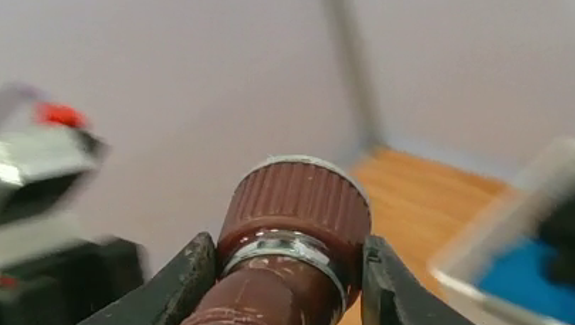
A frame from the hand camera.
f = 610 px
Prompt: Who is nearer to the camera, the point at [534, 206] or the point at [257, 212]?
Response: the point at [257, 212]

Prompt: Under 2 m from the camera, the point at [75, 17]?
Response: yes

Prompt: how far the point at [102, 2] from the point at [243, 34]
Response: 0.216 m

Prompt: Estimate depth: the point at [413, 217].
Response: 0.829 m

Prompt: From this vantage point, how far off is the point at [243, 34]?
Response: 0.923 m

